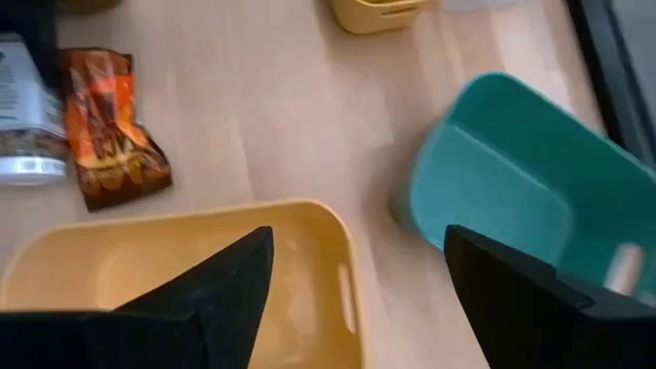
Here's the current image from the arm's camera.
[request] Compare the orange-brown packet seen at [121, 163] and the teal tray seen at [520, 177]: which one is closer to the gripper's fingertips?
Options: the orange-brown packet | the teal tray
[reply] the orange-brown packet
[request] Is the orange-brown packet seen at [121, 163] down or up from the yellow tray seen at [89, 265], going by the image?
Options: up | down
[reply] up
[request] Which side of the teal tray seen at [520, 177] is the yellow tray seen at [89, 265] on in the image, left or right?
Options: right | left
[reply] left
